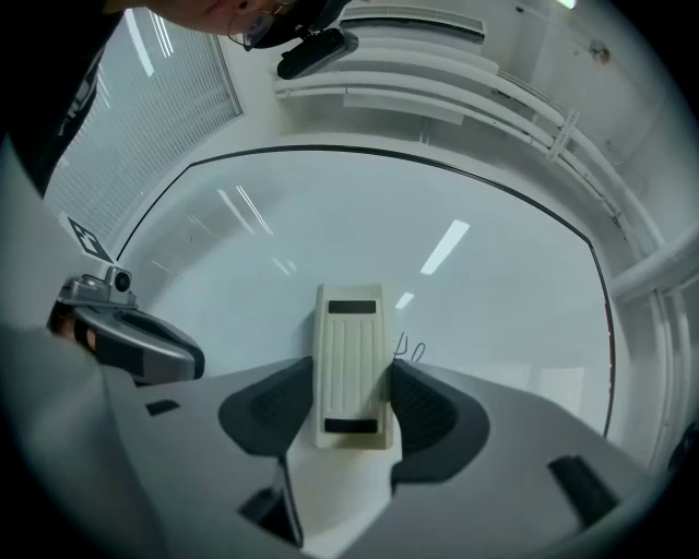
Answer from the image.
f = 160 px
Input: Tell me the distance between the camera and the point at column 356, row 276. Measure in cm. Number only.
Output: 16.6
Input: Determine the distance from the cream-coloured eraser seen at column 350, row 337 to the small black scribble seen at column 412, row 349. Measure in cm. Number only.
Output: 6.9
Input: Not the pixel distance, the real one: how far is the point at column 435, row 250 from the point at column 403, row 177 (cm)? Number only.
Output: 14.0
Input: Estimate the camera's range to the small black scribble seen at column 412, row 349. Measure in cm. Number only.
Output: 13.4
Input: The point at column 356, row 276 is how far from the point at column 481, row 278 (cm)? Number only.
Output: 13.9
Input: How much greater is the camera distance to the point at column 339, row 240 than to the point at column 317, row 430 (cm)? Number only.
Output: 10.3
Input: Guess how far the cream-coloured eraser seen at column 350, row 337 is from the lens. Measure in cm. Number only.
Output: 10.0
